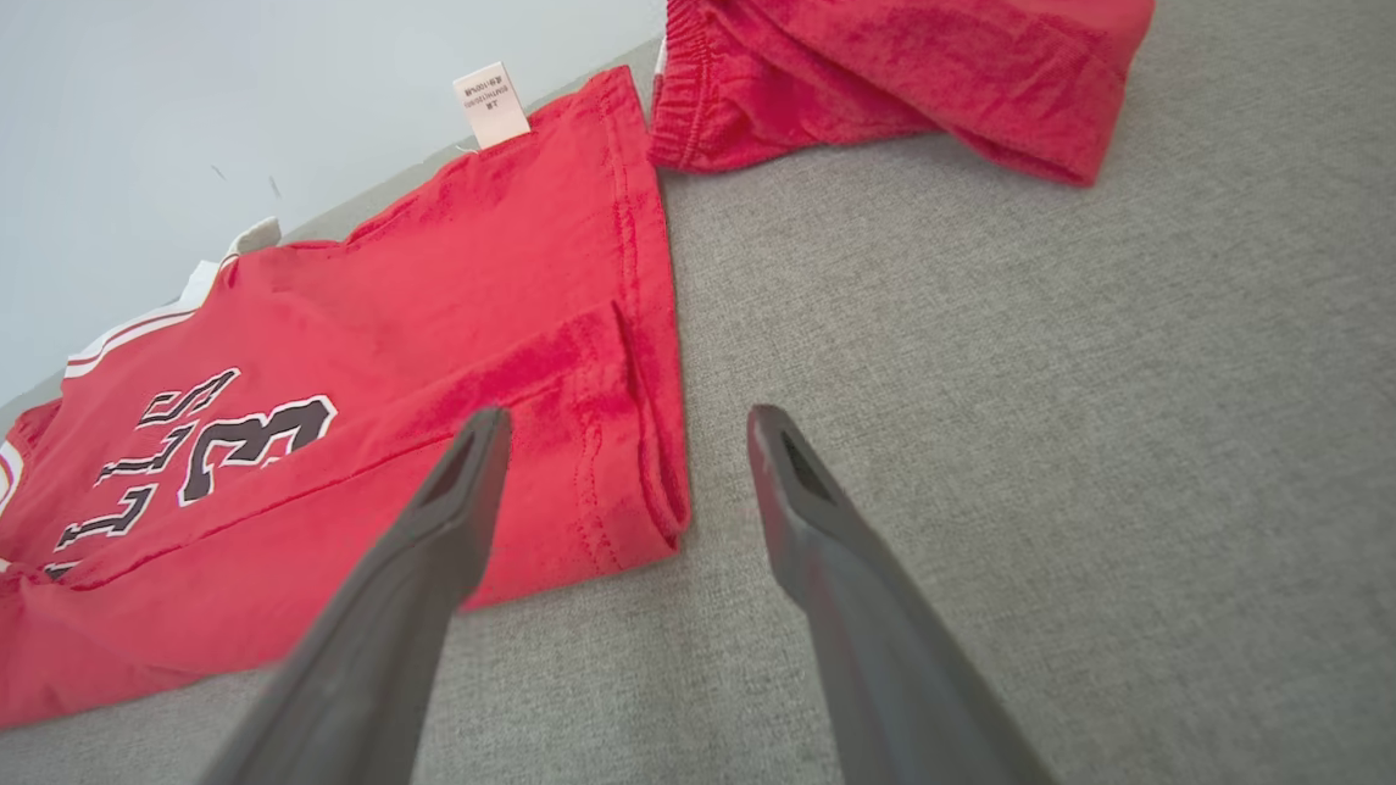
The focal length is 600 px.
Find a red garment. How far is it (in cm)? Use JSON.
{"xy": [862, 31], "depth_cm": 15.9}
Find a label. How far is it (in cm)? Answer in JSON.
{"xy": [494, 113], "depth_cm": 26.9}
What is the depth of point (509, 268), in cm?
23.5
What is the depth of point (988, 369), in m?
0.134
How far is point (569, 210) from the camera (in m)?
0.235
